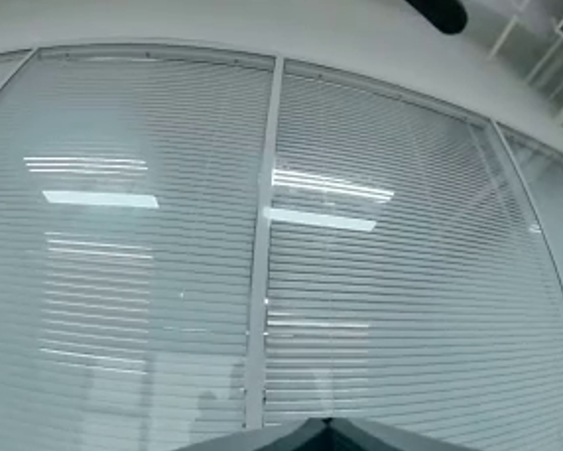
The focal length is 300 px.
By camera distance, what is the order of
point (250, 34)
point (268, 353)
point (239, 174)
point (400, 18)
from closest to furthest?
point (268, 353) < point (239, 174) < point (250, 34) < point (400, 18)

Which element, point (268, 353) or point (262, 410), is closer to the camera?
point (262, 410)

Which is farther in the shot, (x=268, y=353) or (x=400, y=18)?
(x=400, y=18)

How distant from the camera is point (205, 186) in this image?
0.808 metres

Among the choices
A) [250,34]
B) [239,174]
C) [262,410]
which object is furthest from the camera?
[250,34]

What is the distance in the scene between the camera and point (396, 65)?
55.06 inches

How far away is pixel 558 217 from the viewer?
1.010 meters

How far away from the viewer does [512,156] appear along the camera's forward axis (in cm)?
115.0

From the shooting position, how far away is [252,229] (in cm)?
75.1

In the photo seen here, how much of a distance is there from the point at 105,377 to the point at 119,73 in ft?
3.421

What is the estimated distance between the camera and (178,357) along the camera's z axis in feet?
1.841

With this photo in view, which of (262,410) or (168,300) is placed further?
(168,300)

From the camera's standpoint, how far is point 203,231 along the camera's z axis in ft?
2.396

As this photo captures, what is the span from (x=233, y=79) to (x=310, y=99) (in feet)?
0.965

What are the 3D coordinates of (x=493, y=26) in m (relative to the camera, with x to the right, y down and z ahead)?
(1.547, -1.651, 1.810)

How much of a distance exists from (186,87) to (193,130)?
24.7 cm

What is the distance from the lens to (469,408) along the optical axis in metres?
0.547

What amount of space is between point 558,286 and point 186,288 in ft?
4.072

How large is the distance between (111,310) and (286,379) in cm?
40.3

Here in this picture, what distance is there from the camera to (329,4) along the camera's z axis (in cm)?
170.7

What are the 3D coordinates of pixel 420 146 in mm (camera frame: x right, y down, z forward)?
(518, -318, 1060)

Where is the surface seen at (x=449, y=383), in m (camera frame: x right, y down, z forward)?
(0.406, 0.381, 0.582)

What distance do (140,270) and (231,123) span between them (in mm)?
544
